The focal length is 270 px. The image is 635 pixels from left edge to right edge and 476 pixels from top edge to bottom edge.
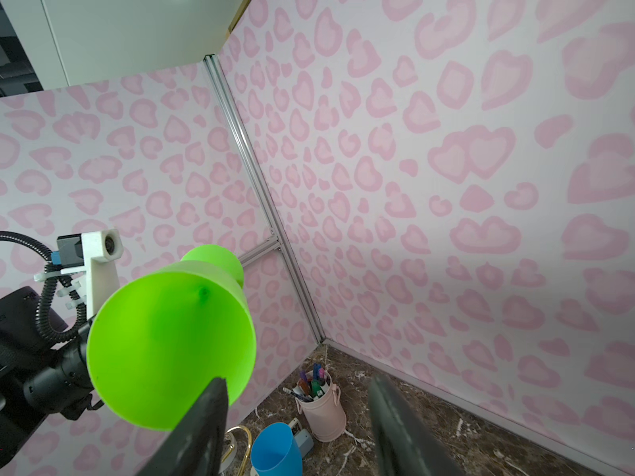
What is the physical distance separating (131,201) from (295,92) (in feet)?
1.614

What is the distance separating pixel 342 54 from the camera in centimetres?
51.2

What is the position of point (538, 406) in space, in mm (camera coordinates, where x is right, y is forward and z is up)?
(400, 521, -288)

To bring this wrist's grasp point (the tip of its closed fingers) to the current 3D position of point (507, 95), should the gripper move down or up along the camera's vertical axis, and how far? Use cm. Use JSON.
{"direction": "up", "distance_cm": 22.7}

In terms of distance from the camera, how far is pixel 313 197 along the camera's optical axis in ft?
2.405

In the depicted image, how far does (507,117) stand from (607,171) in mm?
123

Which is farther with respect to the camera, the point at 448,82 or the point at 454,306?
the point at 454,306

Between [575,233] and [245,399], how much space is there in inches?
35.09

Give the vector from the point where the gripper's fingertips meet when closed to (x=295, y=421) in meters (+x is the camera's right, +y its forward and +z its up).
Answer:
(-0.050, 0.567, -0.378)

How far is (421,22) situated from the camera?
16.04 inches

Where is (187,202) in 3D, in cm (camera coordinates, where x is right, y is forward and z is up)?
(-37.7, 74.0, 9.5)

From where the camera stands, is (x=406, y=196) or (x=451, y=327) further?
(x=451, y=327)

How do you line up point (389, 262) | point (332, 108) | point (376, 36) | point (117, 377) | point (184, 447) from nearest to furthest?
point (184, 447) < point (117, 377) < point (376, 36) < point (332, 108) < point (389, 262)

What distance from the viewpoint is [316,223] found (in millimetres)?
767

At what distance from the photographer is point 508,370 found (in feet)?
1.749

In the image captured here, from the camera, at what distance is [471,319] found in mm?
545

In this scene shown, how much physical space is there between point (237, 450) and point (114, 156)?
2.565ft

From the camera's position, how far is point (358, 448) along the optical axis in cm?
59.6

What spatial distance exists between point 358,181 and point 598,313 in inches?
16.56

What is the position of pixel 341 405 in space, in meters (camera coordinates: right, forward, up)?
(0.059, 0.708, -0.411)

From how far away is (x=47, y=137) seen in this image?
0.554 m

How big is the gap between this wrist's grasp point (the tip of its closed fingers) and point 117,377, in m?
0.119

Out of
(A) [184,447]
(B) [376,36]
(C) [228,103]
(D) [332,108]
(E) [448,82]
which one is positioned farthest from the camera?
(C) [228,103]

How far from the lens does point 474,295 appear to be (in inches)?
20.57

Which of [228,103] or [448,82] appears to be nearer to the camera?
[448,82]

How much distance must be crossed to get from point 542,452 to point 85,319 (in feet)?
2.391

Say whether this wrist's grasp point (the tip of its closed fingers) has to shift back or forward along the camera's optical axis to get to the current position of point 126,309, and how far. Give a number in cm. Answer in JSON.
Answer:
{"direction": "forward", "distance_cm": 5.6}
